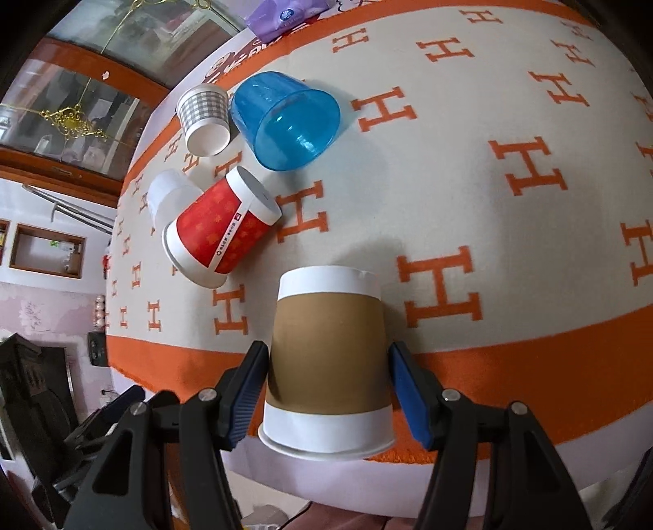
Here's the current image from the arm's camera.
Operator: Please tell me whether the blue plastic cup @ 266,107 or the brown paper cup @ 327,398 is farther from the camera.
Robot: the blue plastic cup
Operator: Would a ruler show the brown paper cup @ 327,398 as wider than 10 centimeters? Answer yes or no.
Robot: no
